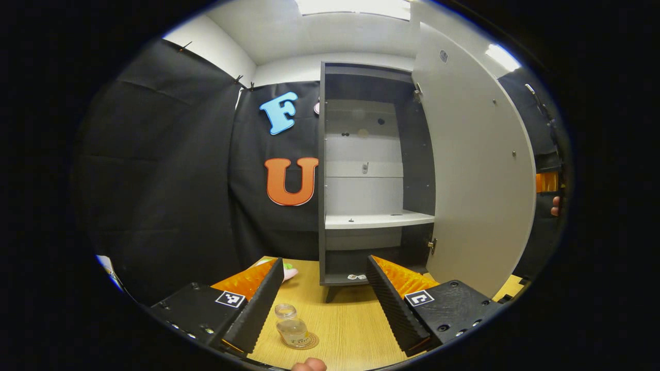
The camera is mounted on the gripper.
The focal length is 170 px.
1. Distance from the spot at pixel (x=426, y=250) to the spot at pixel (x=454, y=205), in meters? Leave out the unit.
0.207
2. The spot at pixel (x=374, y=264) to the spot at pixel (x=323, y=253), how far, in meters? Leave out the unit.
0.303
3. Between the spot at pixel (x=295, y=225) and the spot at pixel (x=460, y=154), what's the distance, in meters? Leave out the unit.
0.803
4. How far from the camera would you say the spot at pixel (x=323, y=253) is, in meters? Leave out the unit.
0.399
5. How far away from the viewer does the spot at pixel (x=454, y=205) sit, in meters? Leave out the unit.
0.333
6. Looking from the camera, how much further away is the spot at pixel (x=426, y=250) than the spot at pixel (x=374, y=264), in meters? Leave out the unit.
0.303
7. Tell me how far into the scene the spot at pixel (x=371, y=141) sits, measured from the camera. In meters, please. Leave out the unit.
0.671
